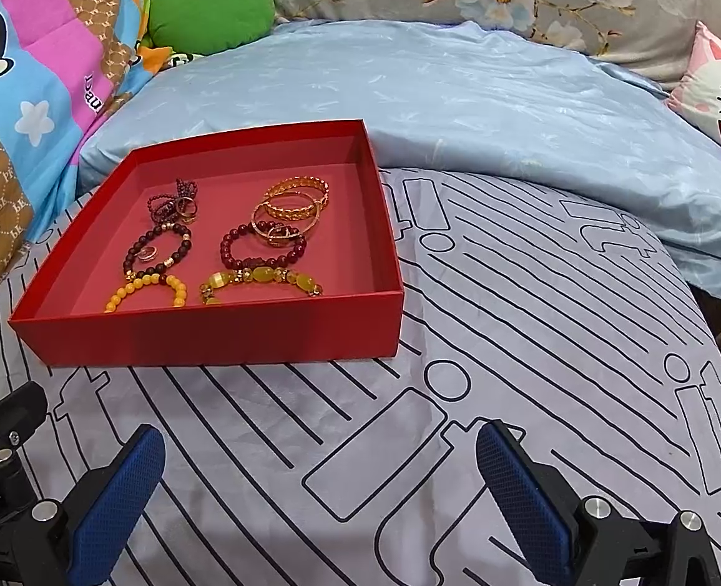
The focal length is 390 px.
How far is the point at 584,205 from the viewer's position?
33.8 cm

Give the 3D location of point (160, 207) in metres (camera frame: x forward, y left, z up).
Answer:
(0.320, 0.184, 0.083)

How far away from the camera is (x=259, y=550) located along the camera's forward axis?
138mm

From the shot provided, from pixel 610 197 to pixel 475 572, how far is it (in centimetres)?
37.6

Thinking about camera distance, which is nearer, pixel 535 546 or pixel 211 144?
pixel 535 546

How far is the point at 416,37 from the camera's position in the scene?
774mm

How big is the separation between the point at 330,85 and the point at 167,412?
0.463 metres

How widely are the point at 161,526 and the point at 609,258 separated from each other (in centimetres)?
36.4

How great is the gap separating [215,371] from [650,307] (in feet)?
1.037

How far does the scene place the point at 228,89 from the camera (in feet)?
1.606

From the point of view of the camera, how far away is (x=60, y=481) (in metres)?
0.147

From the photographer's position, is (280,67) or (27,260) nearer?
(27,260)

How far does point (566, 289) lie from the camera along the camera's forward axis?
0.252 meters

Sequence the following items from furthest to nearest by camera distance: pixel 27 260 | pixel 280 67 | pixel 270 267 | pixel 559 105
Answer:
pixel 280 67 > pixel 559 105 > pixel 27 260 > pixel 270 267

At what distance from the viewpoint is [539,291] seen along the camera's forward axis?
25.0 cm

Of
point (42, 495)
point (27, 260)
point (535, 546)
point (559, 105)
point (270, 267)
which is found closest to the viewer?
point (535, 546)

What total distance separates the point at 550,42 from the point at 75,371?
4.149 feet

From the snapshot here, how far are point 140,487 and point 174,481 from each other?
0.323 feet

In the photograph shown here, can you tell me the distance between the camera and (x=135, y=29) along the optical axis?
0.529m

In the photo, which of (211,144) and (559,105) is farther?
(559,105)

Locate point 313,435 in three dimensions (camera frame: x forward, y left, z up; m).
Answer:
(0.178, 0.022, -0.069)

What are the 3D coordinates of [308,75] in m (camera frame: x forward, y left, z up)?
(0.521, 0.071, 0.334)

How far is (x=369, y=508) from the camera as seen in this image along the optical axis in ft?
0.504
